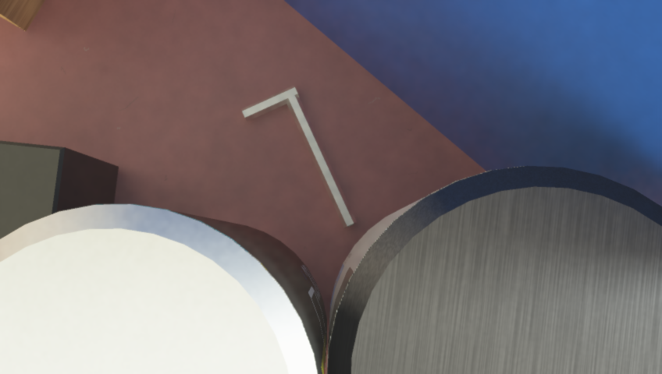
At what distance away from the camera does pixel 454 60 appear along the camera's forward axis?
0.562 ft

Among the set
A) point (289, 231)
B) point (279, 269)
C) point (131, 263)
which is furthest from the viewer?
point (289, 231)

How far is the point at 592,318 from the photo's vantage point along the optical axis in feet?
0.424

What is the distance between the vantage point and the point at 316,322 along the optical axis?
0.160m

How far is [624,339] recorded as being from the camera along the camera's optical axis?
12.9 cm

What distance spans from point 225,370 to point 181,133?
0.137m

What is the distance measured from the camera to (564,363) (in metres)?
0.129

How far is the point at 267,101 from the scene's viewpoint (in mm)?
240

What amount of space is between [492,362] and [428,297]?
15 mm

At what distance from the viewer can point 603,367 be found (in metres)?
0.129

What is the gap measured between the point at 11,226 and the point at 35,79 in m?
0.071

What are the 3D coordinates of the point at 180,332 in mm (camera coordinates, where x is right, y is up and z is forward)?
(-23, -22, 118)

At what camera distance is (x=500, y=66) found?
0.153m

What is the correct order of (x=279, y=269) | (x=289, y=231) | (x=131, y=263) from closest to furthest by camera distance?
1. (x=131, y=263)
2. (x=279, y=269)
3. (x=289, y=231)

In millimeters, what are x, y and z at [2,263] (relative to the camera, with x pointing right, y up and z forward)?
(-51, -12, 118)

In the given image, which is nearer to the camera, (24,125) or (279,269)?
(279,269)

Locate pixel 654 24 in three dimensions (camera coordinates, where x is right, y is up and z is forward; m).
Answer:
(0.042, 0.021, 0.099)

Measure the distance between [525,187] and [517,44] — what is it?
1.04 inches

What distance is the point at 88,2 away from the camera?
24.6cm

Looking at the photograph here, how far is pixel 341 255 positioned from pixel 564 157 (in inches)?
3.45

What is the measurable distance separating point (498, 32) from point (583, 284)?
47 mm

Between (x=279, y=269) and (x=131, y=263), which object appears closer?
(x=131, y=263)
